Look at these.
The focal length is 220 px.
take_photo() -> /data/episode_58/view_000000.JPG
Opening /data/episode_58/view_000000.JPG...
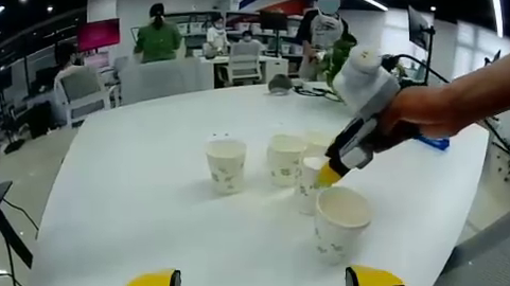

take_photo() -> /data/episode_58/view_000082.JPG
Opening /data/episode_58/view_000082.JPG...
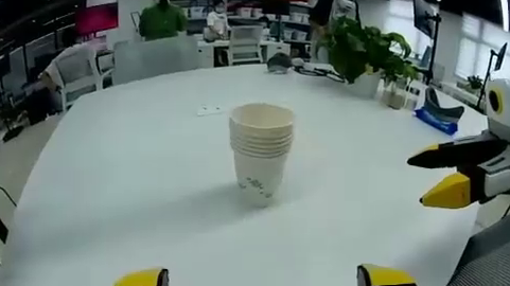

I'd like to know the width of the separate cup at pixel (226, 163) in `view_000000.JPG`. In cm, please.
~6.2 cm
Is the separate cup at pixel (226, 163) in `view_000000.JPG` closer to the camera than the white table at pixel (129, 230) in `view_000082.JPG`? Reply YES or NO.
NO
